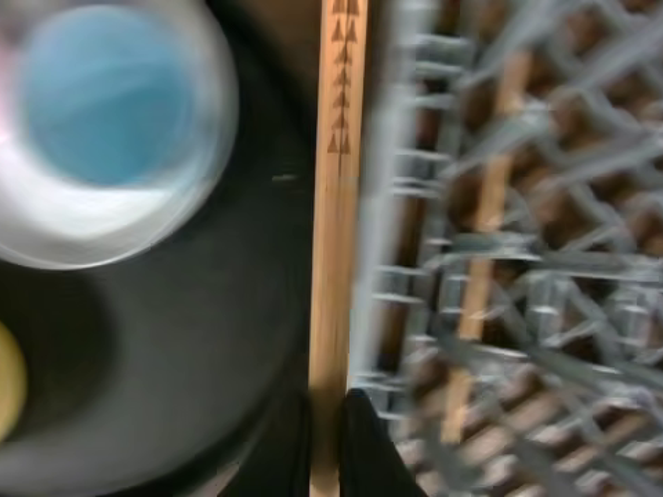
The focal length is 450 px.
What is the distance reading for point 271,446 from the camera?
0.221ft

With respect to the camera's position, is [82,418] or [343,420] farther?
[82,418]

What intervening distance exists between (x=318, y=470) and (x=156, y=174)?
0.493 feet

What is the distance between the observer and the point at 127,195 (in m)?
0.27

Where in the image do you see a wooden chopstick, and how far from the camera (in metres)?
(337, 207), 0.077 metres

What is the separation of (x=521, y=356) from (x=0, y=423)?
0.974 feet

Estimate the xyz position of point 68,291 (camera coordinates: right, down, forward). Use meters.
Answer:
(-0.165, 0.027, 0.276)

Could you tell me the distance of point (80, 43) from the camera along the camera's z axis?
190 millimetres

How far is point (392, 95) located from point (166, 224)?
161 millimetres

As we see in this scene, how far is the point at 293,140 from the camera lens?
27.4 cm

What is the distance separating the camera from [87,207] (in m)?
0.27

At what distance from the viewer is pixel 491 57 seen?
10.38 inches

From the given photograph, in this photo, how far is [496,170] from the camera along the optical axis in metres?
0.26

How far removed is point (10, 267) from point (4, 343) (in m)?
0.05

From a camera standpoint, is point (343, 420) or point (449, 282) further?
point (449, 282)

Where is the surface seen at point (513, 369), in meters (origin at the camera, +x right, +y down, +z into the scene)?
(0.105, 0.070, 0.259)

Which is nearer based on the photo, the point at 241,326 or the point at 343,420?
the point at 343,420

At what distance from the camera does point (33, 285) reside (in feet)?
0.91
